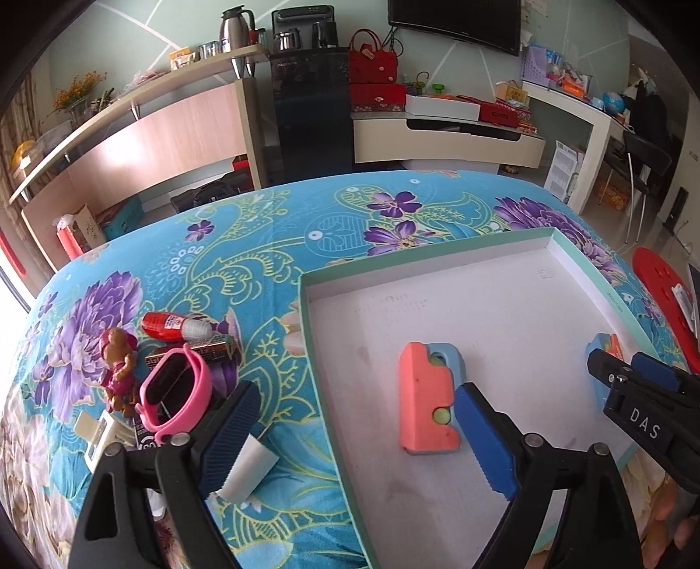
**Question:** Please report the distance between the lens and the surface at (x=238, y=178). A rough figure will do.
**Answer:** 108 centimeters

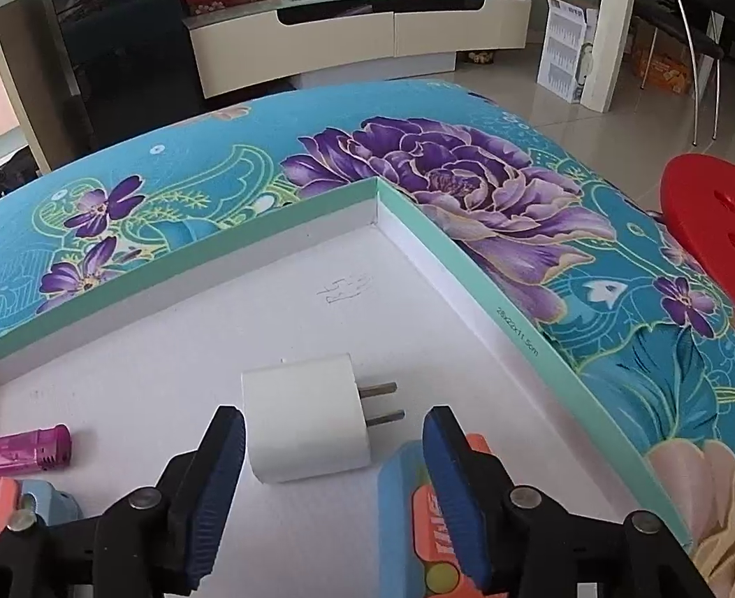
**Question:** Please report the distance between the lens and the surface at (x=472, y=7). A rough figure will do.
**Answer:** 129 centimeters

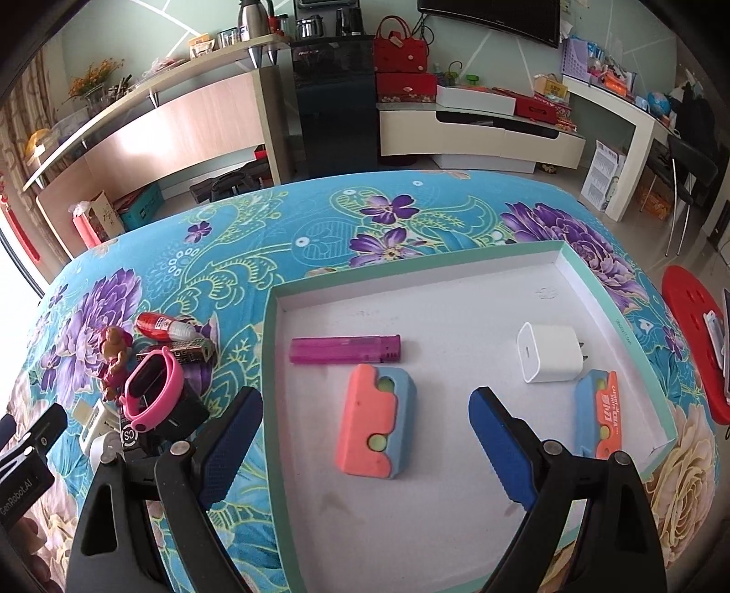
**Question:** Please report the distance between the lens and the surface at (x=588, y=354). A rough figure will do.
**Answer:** 18 centimeters

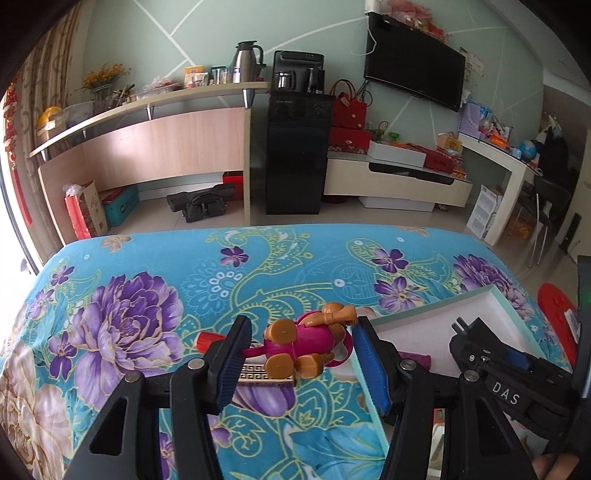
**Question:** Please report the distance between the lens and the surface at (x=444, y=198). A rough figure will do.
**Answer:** 147 centimeters

